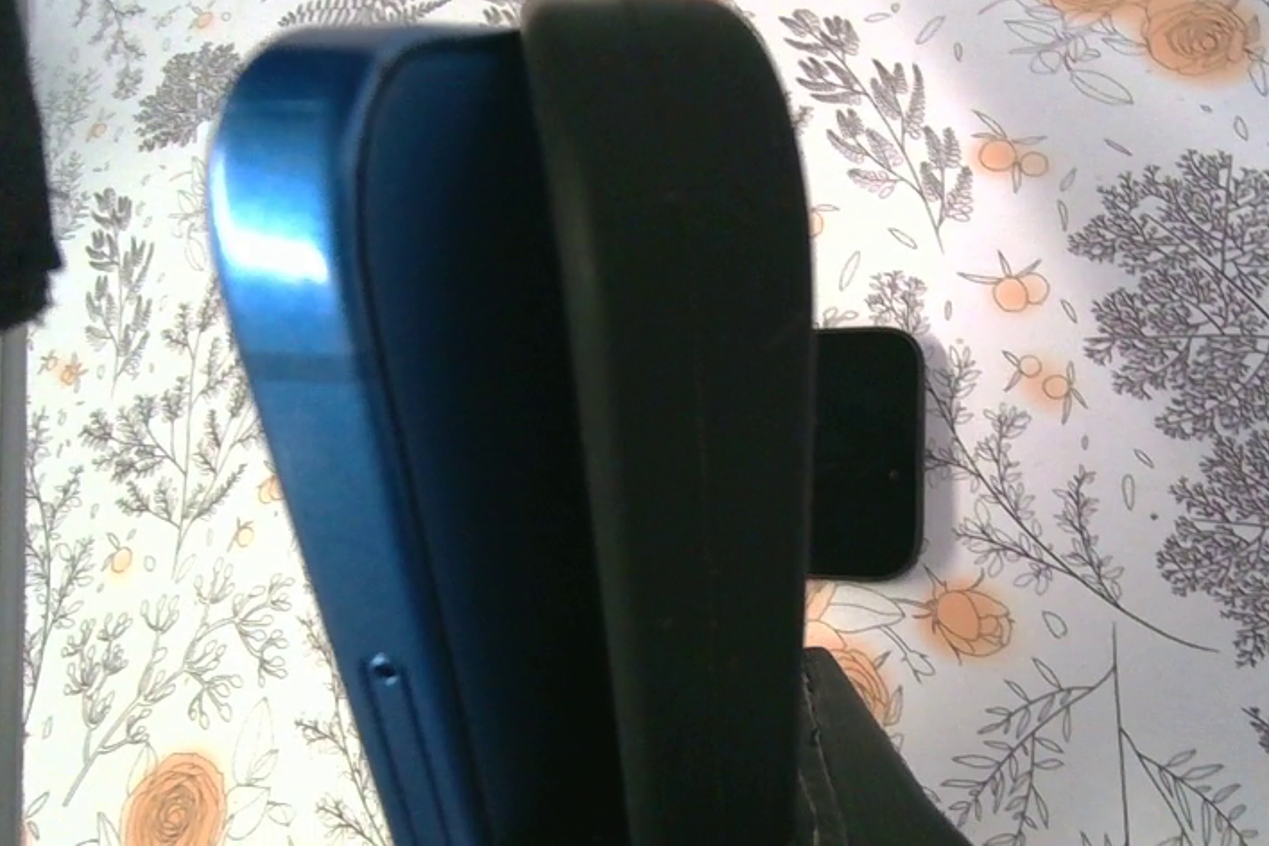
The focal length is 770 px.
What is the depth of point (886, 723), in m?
0.194
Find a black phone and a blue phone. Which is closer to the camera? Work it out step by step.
Black phone: pixel (870, 366), depth ≈ 21.4 cm
Blue phone: pixel (386, 246), depth ≈ 3.7 cm
Depths: 3.7 < 21.4
Closer: blue phone
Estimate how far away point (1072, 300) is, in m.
0.214
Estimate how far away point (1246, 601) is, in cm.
18.1
